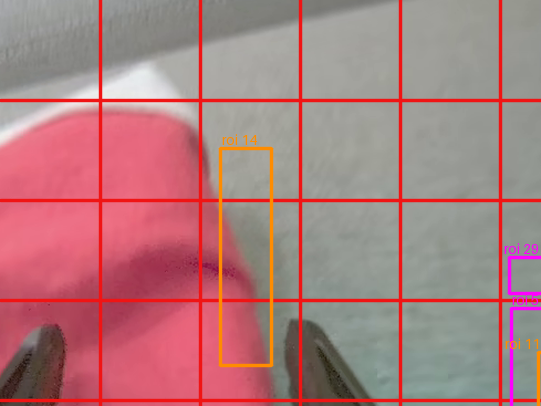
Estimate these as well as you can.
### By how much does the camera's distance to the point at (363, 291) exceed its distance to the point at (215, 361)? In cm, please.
3.9 centimetres.

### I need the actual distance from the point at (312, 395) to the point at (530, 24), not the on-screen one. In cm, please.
19.0 centimetres.

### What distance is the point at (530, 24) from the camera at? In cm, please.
23.0 centimetres.

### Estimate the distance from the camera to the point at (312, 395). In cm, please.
8.8 centimetres.

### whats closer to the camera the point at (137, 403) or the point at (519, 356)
The point at (137, 403).

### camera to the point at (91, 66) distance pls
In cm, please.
39.9 centimetres.

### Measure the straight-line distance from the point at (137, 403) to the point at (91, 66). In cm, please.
34.7 centimetres.

